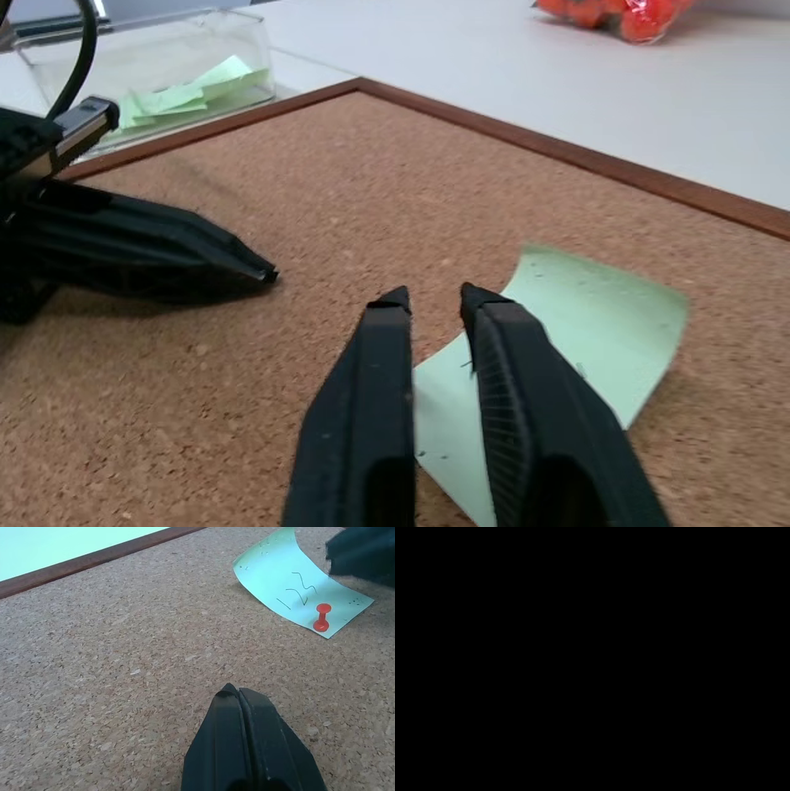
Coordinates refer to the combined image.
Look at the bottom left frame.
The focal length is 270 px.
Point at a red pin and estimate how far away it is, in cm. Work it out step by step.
Position in the image: (321, 618)
Endpoints: (320, 631), (323, 603)
Span in the image = √((323 - 320)² + (631 - 603)²) = 28 px
True span ≈ 1.4 cm
Distance from the camera = focal length × true span / span in the image = 270 × 1.4 / 28 = 13.5 cm
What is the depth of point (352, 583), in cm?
16.9
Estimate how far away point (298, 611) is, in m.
0.15
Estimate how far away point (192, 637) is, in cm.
13.5
